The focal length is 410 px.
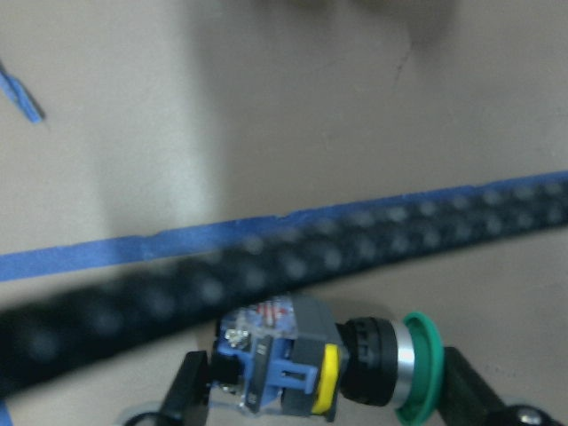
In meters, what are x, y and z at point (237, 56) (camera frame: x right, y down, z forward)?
(-0.016, -0.053, 0.138)

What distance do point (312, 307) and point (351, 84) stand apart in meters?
0.078

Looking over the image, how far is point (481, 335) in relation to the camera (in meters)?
0.166

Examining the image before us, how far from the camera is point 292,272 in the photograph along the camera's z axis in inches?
6.05

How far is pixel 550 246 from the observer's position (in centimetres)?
16.0

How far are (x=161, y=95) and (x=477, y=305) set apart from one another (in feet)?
0.467

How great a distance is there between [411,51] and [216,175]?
8.0 centimetres

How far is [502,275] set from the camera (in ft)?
0.530

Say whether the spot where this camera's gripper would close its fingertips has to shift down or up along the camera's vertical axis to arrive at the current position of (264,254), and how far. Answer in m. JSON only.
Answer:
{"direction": "up", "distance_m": 0.043}

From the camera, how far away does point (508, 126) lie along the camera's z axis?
14.9cm

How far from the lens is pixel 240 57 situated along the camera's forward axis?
5.43 inches

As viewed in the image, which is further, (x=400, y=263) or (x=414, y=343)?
(x=400, y=263)

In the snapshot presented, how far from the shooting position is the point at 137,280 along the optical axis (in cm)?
15.0

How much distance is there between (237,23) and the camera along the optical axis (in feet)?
0.445

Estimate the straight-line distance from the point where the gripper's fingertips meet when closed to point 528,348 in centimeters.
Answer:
8.8

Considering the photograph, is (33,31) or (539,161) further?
(539,161)

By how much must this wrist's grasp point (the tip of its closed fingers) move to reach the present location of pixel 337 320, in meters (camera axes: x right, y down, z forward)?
(0.008, -0.016, 0.001)

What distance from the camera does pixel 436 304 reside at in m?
0.162

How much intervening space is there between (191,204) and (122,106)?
1.57 inches

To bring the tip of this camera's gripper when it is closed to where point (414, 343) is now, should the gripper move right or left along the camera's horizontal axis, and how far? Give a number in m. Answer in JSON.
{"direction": "right", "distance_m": 0.030}

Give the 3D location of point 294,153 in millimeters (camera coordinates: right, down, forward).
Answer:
(3, -22, 146)

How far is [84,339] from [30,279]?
30 mm

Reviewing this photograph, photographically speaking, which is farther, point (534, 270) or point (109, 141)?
point (534, 270)

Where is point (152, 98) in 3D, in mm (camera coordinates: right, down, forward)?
(-45, -39, 138)

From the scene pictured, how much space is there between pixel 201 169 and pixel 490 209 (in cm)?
10.8
